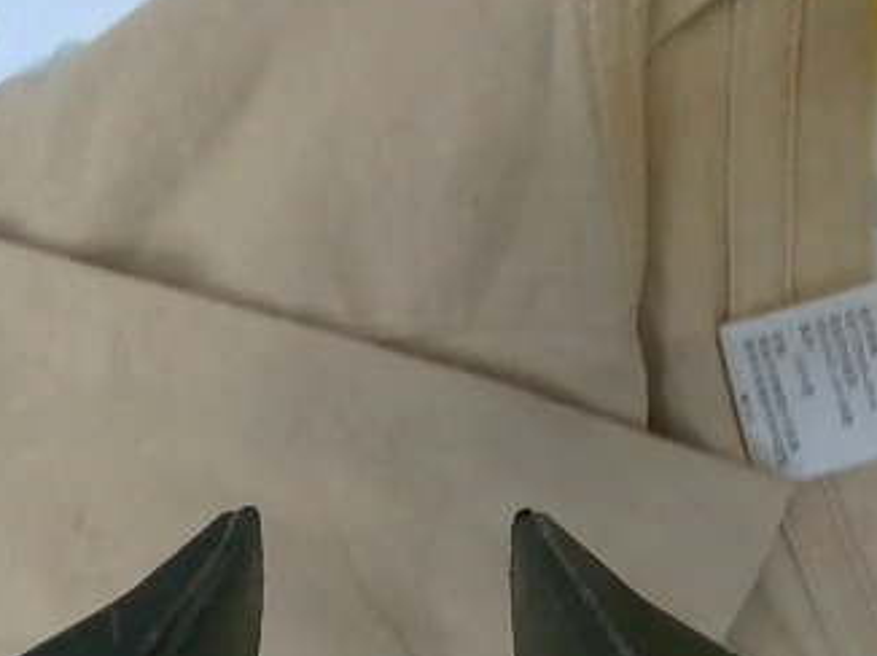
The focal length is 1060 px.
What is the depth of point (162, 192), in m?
0.206
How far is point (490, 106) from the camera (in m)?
0.181
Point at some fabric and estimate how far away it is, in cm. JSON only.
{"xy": [361, 248], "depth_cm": 19.7}
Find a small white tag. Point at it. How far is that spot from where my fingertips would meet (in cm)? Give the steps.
Where the fingertips would meet: at (382, 539), depth ≈ 14.9 cm
Small white tag: at (821, 380), depth ≈ 18.4 cm
Forward = object depth - fingertip depth = 18.4 - 14.9 = 3.5 cm
Right of the fingertips ≈ 7.6 cm
Down from the fingertips ≈ -2.3 cm
Total distance = √(forward² + right² + down²) = √(3.5² + 7.6² + (-2.3)²) = 8.7 cm
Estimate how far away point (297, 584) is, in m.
0.222
